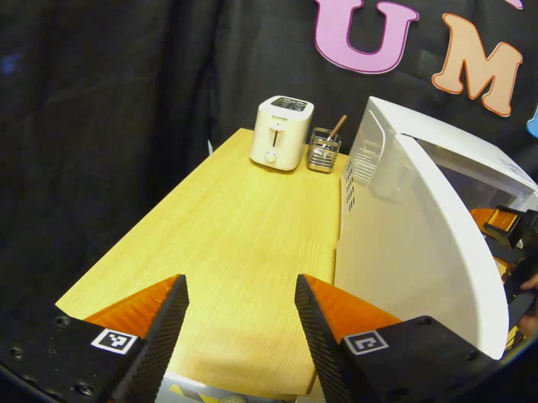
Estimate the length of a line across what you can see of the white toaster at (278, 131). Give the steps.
Physical span ≈ 12.4 cm
Opposite edges: (254, 125), (306, 138)
Span in the image = √((306 - 254)² + (138 - 125)²) = 54 px
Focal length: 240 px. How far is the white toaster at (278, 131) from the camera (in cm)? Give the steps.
Depth = focal length × physical span / span in the image = 240 × 12.4 / 54 = 55.1 cm
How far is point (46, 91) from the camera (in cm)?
28.1
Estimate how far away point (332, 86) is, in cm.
67.8
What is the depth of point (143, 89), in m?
0.487
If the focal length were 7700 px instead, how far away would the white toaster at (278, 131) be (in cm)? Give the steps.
Depth = focal length × physical span / span in the image = 7700 × 12.4 / 54 = 1768.1 cm
